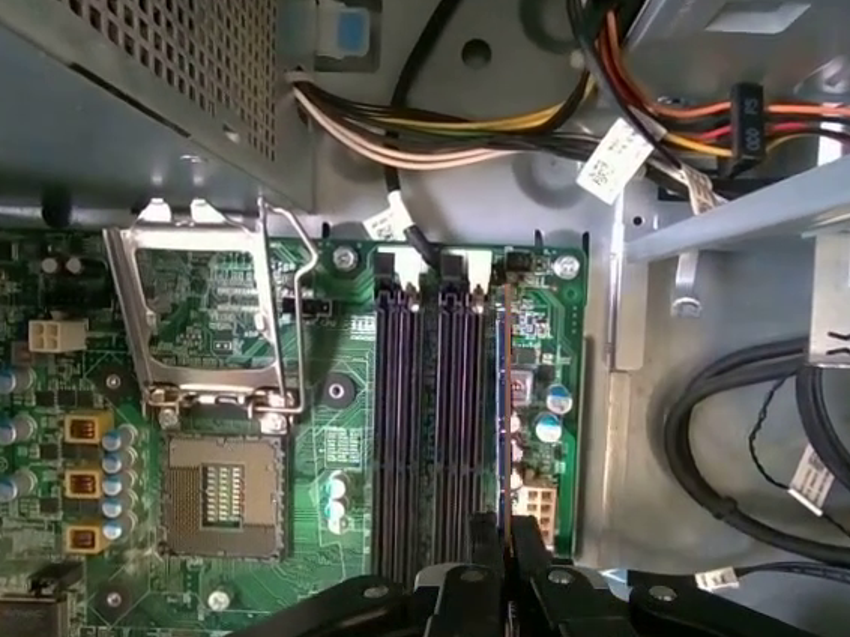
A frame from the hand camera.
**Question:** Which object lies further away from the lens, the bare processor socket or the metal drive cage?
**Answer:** bare processor socket

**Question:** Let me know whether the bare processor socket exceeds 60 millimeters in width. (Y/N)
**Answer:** N

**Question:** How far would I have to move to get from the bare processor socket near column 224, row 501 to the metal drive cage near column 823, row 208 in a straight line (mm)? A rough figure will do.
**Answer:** 188

